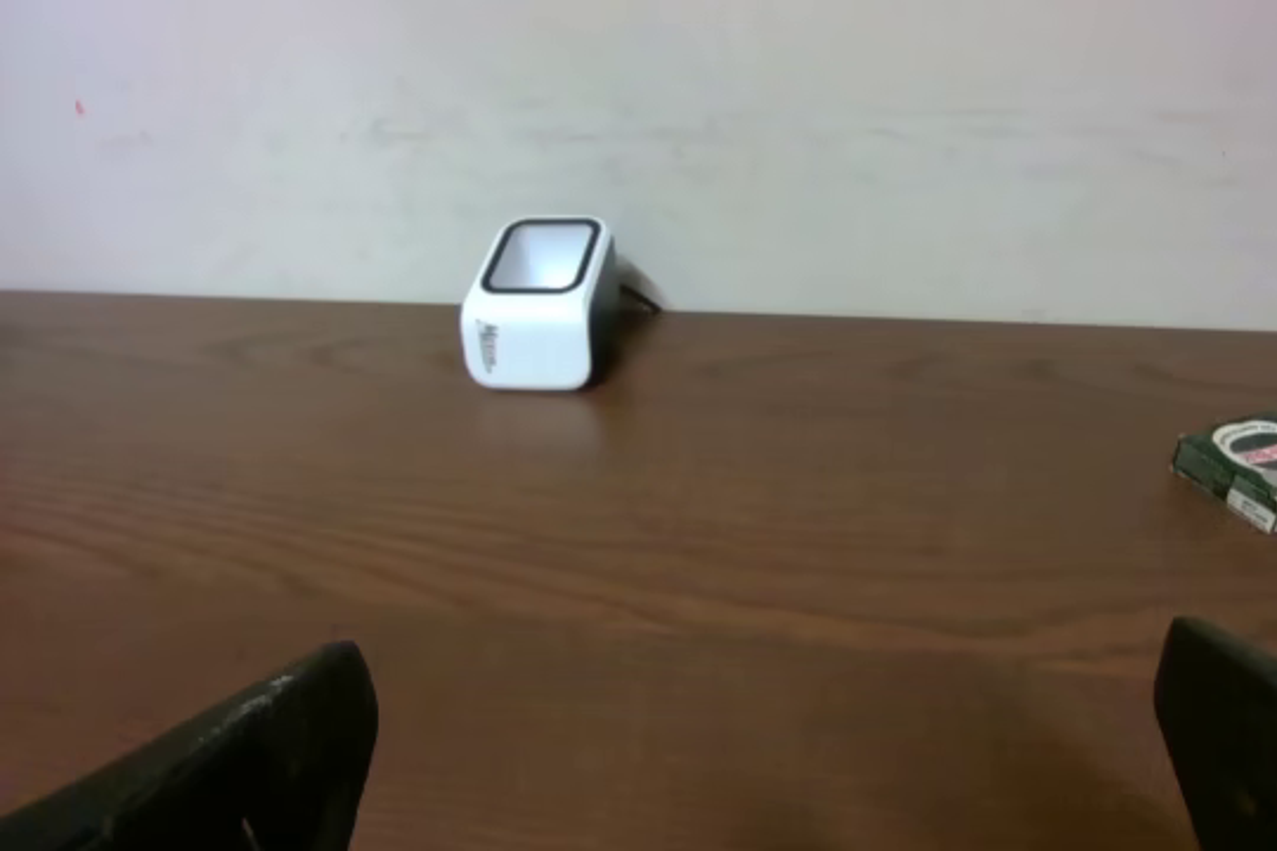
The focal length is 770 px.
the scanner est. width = 107 millimeters
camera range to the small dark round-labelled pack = 382 millimeters
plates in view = no
